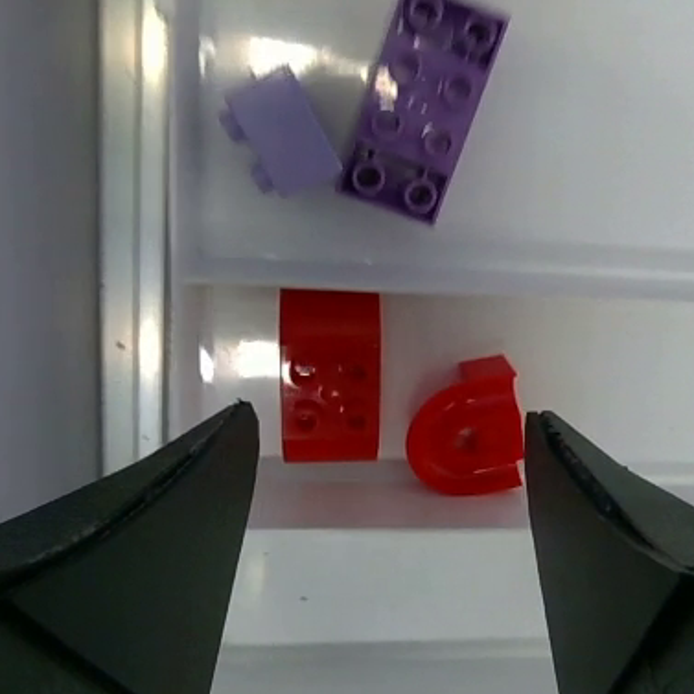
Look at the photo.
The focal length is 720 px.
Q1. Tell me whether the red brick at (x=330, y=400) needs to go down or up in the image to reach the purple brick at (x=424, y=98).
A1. Up.

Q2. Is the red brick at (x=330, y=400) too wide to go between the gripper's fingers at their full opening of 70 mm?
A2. No.

